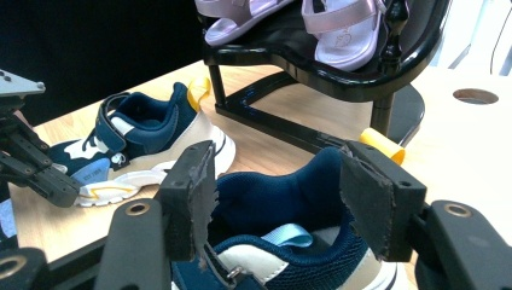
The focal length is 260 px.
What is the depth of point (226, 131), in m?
0.38
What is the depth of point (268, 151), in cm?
32.4
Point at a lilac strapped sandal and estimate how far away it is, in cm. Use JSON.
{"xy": [343, 27], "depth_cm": 20.4}
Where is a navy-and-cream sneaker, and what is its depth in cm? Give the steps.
Location: (117, 160)
Edge pixels: (54, 165), (210, 122)
Size in pixels = sqrt((210 - 54)**2 + (165 - 122)**2) = 162 px
Actual size ~ 17.3 cm
Distance = focal length * actual size / size in pixels = 260 * 17.3 / 162 = 27.8 cm
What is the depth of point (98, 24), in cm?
102.6
